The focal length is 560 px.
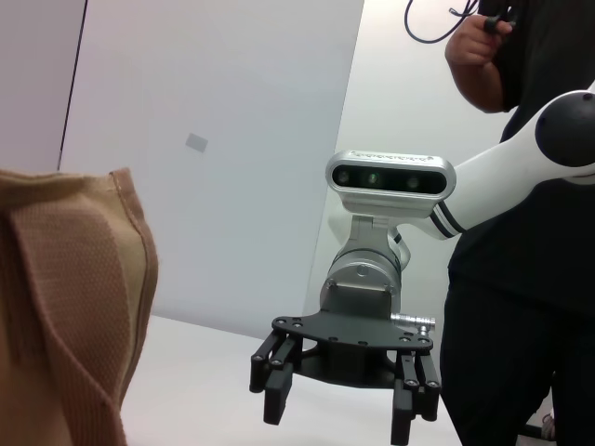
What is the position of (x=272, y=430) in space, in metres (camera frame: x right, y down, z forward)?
(-0.017, 0.187, 0.518)

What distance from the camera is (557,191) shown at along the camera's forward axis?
766 mm

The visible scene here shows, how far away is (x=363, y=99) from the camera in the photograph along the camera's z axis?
175.9 centimetres

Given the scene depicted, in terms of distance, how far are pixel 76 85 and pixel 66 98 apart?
0.024 m

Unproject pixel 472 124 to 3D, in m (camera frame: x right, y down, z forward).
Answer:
(0.559, -0.311, 1.756)

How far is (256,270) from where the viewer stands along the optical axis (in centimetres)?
83.3

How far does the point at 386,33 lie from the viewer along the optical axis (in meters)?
1.737

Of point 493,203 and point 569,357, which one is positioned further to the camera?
point 569,357

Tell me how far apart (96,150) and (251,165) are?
0.756 ft

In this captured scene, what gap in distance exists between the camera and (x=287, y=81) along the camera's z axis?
0.809 meters

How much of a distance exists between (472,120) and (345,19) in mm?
1073

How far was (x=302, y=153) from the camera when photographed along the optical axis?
81.8cm

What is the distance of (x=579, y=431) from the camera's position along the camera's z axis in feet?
2.551

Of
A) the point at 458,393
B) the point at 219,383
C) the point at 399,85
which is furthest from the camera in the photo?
the point at 399,85

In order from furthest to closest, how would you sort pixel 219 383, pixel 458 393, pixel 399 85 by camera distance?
pixel 399 85, pixel 458 393, pixel 219 383

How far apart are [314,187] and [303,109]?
0.371 ft

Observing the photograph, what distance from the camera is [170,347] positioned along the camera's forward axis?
688 millimetres

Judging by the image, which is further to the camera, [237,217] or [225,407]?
[237,217]

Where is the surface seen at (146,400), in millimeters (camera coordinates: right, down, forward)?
(-134, 163, 529)

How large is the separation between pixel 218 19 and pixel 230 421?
0.546 metres

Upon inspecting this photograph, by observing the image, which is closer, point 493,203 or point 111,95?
point 493,203

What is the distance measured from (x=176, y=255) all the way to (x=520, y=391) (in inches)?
21.26

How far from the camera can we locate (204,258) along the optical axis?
83.6 cm
